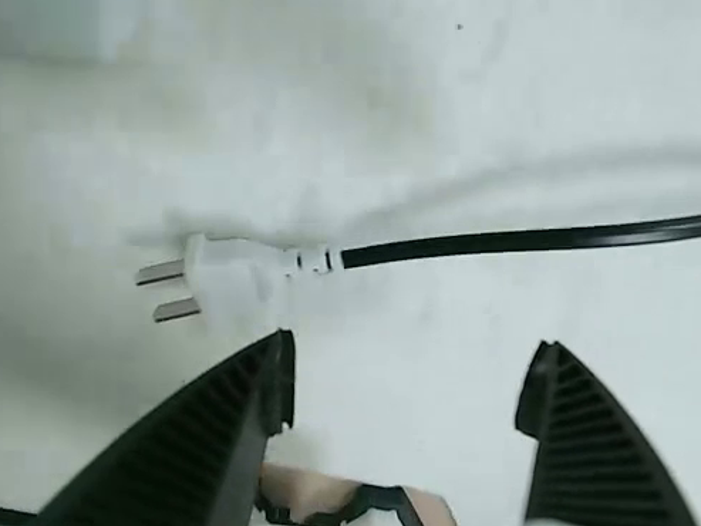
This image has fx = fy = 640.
- Work out how far the plug at x=223, y=276 is from the camera's viewpoint.
(A) 4 inches
(B) 7 inches
- B
- Give the depth of the spot at x=504, y=522 relative to the camera.
(A) 10 inches
(B) 3 inches
(C) 6 inches
(D) 2 inches
- A
- which is deeper the spot at x=289, y=486 or the spot at x=610, y=144
(A) the spot at x=610, y=144
(B) the spot at x=289, y=486
- B
